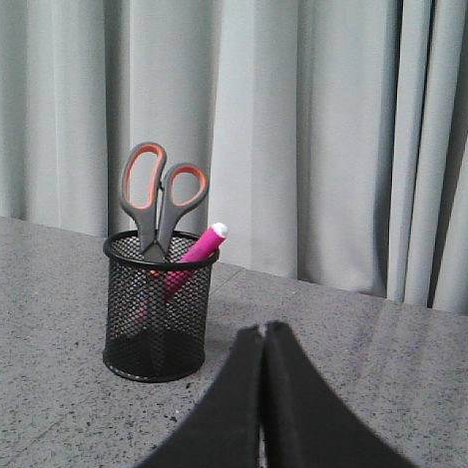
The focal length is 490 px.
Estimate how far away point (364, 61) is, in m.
0.572
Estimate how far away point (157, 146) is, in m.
0.440
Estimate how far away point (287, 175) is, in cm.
61.1
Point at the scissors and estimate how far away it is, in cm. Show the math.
Position in the image: (155, 243)
Opposite edges: (120, 180), (180, 219)
Span in the image = sqrt((180 - 120)**2 + (219 - 180)**2) = 72 px
Actual span ~ 6.1 cm
Depth = focal length * actual span / span in the image = 490 * 6.1 / 72 = 41.5 cm
